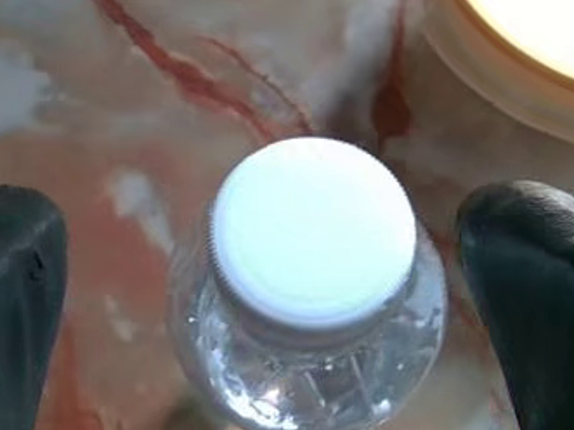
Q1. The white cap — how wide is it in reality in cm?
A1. 2.9 cm

